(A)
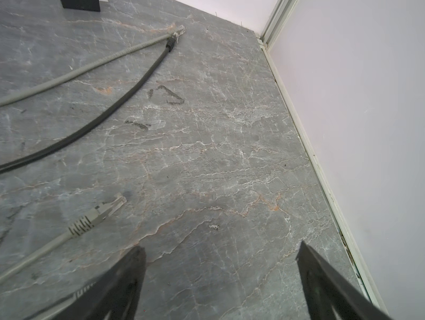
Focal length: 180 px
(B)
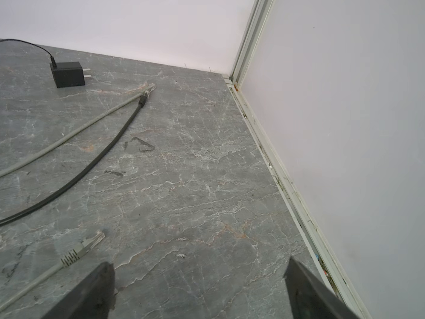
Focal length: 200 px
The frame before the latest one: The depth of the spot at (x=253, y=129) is 28.9 cm.
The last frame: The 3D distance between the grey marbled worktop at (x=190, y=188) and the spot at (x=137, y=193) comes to 7.8 cm.
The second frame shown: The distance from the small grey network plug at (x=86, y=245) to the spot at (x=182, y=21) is 51.6 cm.
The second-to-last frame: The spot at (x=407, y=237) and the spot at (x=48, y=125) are 46.7 cm apart.
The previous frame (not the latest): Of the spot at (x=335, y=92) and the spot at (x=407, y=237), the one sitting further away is the spot at (x=335, y=92).
